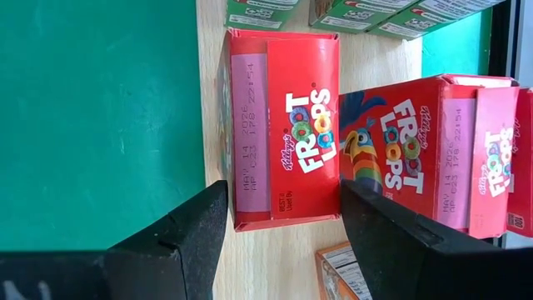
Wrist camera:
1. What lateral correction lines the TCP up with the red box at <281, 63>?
Left: 5mm
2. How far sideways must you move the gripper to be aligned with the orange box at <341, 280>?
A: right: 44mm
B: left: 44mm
A
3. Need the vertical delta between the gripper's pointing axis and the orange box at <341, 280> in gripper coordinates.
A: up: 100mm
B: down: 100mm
B
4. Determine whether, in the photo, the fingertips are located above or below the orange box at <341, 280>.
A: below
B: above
B
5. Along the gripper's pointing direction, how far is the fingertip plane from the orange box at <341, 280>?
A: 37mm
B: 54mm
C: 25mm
B
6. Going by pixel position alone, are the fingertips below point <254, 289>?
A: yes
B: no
B
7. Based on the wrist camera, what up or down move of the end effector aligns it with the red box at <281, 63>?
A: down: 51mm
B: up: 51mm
B
